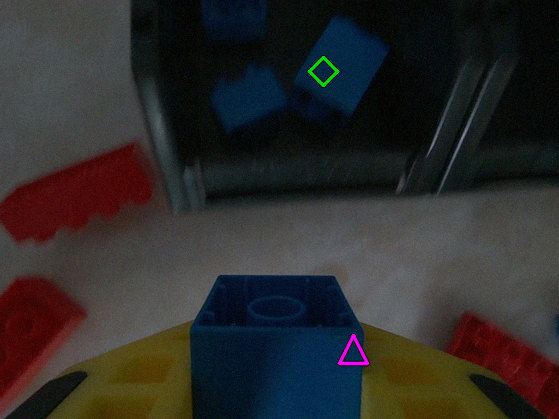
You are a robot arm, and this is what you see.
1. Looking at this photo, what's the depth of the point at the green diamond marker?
Measured from the camera, the point at the green diamond marker is 16.0 cm away.
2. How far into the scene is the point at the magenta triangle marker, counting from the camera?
Measured from the camera, the point at the magenta triangle marker is 6.2 cm away.
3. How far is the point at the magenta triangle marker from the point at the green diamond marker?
A string stretched from the point at the magenta triangle marker to the point at the green diamond marker would measure 13.4 cm.
